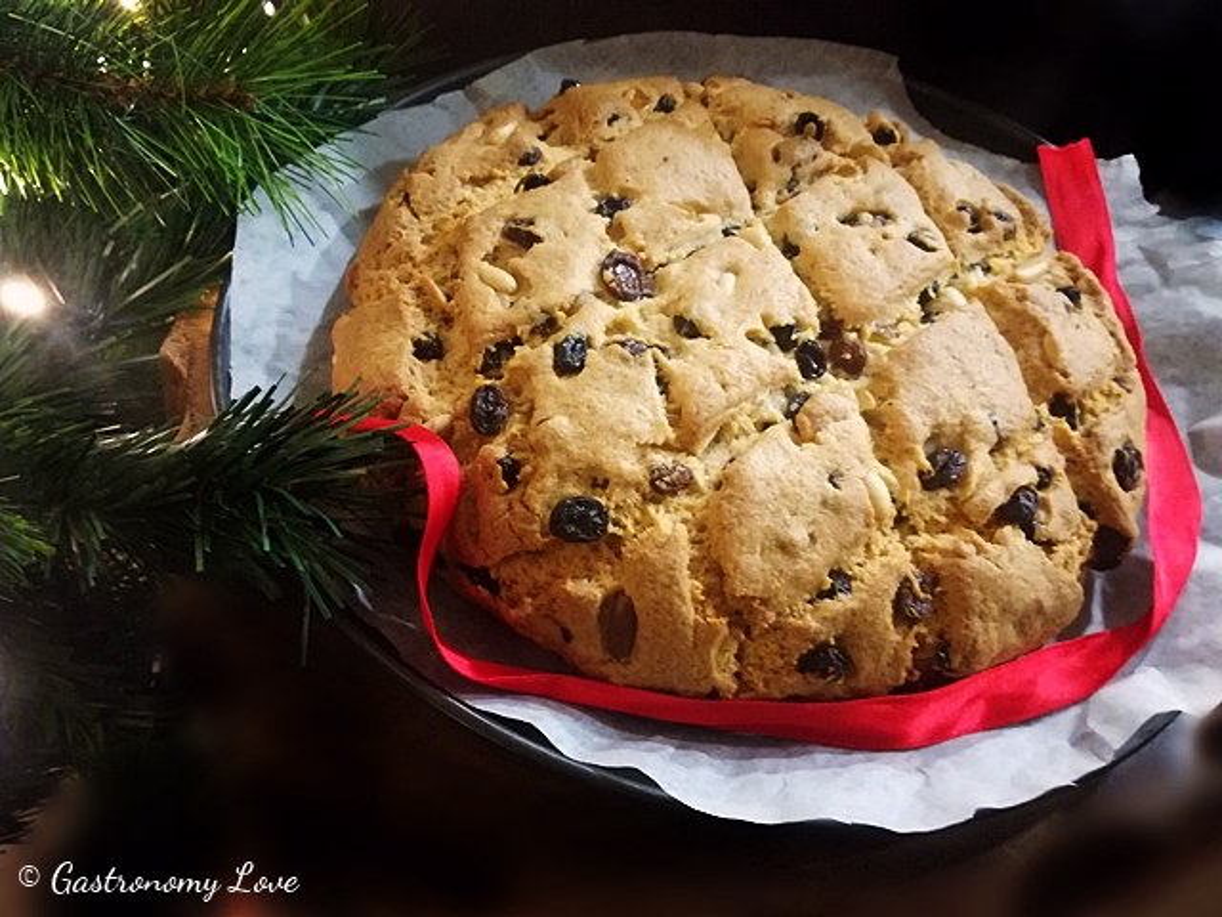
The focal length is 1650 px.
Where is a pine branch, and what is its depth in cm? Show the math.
Location: (218, 499)
Endpoints: (31, 511), (405, 461)
Apparent size = √((405 − 31)² + (511 − 461)²) = 377 px
Actual size ≈ 10.2 cm
Distance = focal length × actual size ÷ apparent size = 1650 × 10.2 ÷ 377 = 44.6 cm
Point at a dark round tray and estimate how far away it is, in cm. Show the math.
Location: (632, 782)
Endpoints: (228, 293), (1152, 751)
Apparent size = √((1152 − 228)² + (751 − 293)²) = 1031 px
Actual size ≈ 29.8 cm
Distance = focal length × actual size ÷ apparent size = 1650 × 29.8 ÷ 1031 = 47.7 cm
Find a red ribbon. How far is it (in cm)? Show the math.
Location: (948, 702)
Endpoints: (472, 679), (1188, 467)
Apparent size = √((1188 − 472)² + (679 − 467)²) = 747 px
Actual size ≈ 22.0 cm
Distance = focal length × actual size ÷ apparent size = 1650 × 22.0 ÷ 747 = 48.6 cm
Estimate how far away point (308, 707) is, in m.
0.518
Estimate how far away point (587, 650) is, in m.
0.479
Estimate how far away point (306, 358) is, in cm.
53.8
